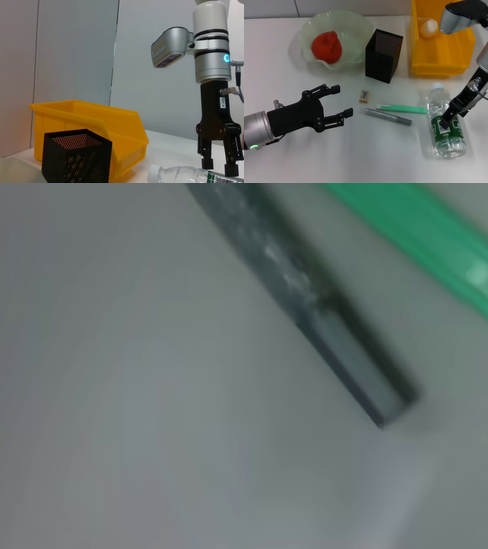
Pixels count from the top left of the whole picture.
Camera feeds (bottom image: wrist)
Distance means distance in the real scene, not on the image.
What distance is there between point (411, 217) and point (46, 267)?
99mm

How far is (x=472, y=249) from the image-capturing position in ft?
0.72

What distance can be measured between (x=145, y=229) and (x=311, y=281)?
4.9 cm

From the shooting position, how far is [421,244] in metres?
0.23

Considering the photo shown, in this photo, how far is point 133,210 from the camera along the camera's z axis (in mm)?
259

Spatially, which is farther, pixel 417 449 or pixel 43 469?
pixel 43 469

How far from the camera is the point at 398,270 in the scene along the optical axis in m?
0.23

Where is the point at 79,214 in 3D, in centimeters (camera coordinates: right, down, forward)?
(-4.2, -3.9, 26.5)

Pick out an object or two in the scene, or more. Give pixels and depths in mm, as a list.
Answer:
- glue stick [257, 257]: 238 mm
- art knife [443, 257]: 223 mm

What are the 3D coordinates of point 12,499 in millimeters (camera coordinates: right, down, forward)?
(-59, 34, 278)

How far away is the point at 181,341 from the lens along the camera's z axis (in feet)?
0.84

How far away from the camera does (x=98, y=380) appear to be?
266 millimetres

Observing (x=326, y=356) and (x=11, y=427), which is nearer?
(x=326, y=356)

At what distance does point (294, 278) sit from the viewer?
23.5 centimetres

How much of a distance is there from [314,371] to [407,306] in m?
0.03

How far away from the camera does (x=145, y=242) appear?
0.26 meters

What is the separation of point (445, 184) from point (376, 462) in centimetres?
6.7
